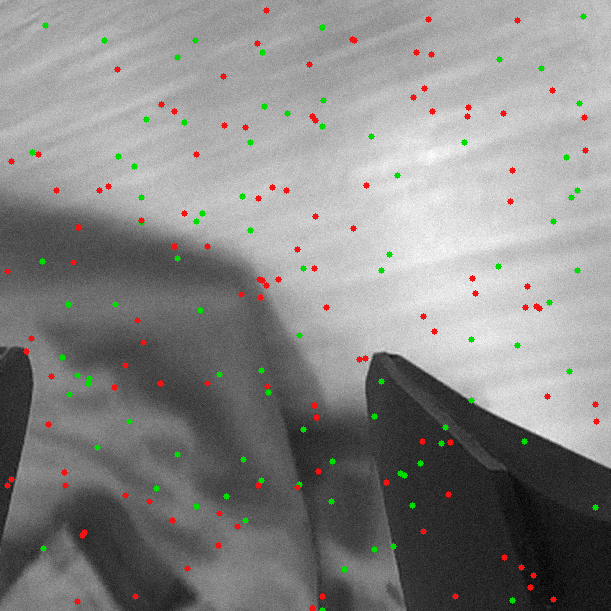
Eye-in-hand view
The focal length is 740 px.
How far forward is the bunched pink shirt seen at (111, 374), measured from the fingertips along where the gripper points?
0.057 metres
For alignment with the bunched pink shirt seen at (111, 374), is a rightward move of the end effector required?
no
